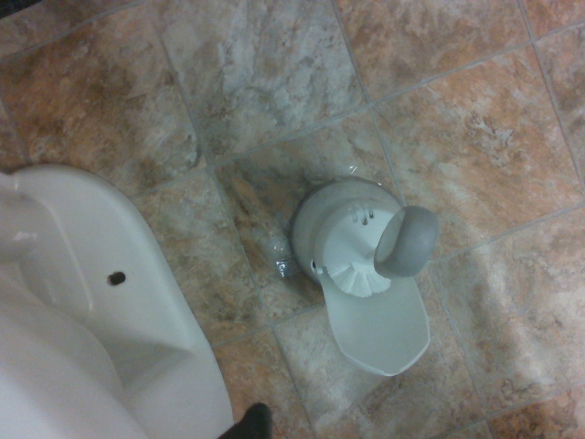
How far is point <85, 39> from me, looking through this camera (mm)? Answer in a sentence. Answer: The depth of point <85, 39> is 643 millimeters.
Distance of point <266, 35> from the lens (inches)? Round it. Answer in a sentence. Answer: The camera sees point <266, 35> at a depth of 25 inches.
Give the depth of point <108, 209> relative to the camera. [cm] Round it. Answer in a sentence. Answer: Looking through the camera, point <108, 209> is about 64 centimeters away.
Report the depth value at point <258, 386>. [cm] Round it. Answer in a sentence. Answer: The distance from the camera to point <258, 386> is 67 centimeters.
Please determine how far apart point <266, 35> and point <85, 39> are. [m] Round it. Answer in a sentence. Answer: A string stretched from point <266, 35> to point <85, 39> would measure 0.21 meters.
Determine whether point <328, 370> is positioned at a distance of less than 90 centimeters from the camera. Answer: Yes
